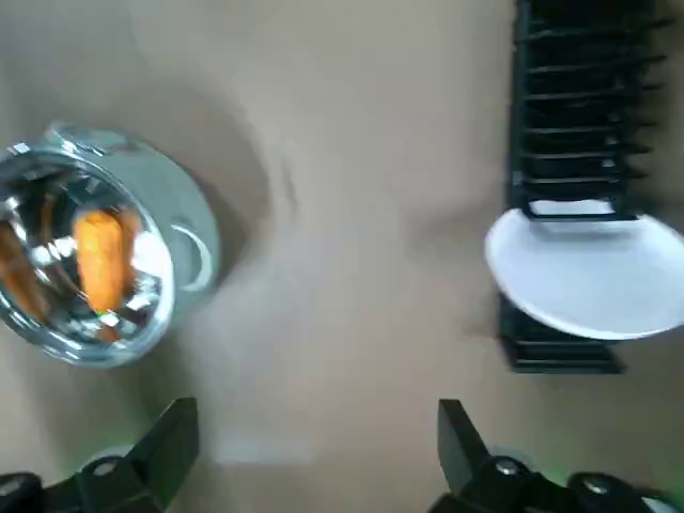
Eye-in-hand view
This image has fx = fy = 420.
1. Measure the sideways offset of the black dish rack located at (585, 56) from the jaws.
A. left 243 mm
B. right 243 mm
B
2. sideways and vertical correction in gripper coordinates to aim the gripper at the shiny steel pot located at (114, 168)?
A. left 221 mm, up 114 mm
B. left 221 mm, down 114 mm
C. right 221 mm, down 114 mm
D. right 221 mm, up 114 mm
A
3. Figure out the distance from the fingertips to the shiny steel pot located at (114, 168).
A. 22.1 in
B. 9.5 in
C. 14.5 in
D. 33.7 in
C
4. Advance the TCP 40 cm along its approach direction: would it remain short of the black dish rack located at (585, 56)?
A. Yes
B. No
B
